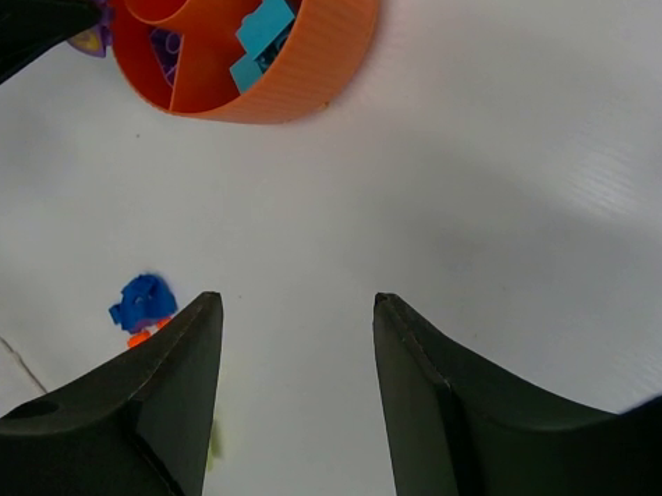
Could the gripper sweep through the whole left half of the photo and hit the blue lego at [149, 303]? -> Yes.
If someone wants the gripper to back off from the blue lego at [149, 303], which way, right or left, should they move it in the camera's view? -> Right.
